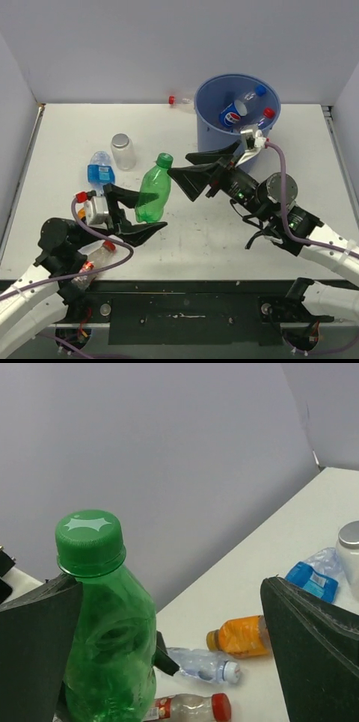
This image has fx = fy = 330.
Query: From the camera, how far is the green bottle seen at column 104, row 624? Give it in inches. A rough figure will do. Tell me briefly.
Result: About 6 in.
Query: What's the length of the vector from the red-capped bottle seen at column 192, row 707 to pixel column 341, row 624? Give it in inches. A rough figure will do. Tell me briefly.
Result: The distance is about 19 in.
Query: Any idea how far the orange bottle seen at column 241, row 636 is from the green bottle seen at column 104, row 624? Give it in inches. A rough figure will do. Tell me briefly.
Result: About 17 in, straight-line.
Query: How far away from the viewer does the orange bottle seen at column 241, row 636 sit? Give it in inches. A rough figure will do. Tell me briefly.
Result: The depth is 21 in.
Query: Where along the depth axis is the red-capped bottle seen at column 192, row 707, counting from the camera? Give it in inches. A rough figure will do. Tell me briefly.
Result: That's 20 in.
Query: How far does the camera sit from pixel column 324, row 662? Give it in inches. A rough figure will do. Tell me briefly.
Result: 3 in from the camera.
